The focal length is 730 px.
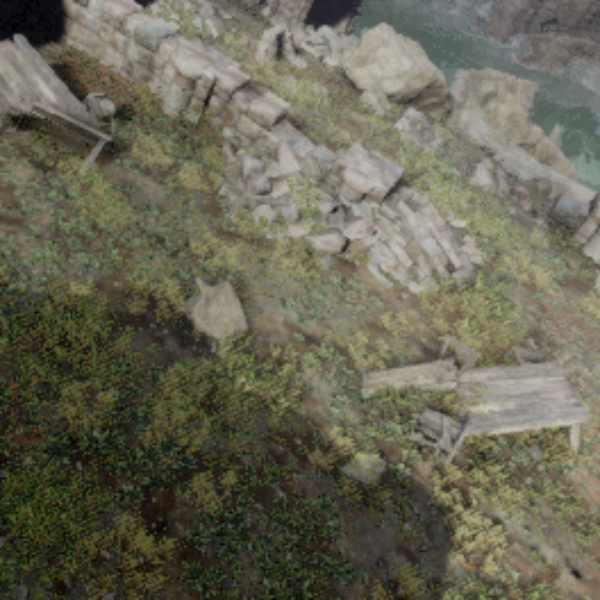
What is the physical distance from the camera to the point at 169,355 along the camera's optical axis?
11.4m

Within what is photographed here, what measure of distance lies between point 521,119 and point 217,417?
18919 millimetres

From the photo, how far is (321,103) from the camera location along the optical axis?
1934 cm

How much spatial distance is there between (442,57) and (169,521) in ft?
107

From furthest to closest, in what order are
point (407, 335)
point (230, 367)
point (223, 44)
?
point (223, 44) > point (407, 335) > point (230, 367)

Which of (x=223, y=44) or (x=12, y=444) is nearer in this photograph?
(x=12, y=444)

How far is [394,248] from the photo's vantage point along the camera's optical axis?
15231 millimetres

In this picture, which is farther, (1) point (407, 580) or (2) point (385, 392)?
(2) point (385, 392)

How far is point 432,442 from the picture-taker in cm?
1215

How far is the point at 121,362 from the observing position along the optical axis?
10.9 metres

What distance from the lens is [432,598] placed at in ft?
33.8

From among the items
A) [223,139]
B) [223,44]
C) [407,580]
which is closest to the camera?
[407,580]

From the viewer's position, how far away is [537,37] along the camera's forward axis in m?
40.2

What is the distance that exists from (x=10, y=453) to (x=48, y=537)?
1.33 metres

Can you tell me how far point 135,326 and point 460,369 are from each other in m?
5.84

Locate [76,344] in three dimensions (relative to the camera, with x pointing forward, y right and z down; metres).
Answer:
(10.45, -3.22, 0.57)

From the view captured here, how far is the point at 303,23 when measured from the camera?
24.8 metres

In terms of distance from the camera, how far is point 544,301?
1625cm

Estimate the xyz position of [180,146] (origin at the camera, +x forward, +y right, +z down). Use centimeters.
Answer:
(1579, -270, -347)

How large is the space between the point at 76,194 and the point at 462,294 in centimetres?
766

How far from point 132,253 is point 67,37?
8.07 metres

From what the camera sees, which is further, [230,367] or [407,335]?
[407,335]

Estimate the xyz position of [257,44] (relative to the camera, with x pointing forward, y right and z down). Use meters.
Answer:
(21.02, -1.28, -7.79)
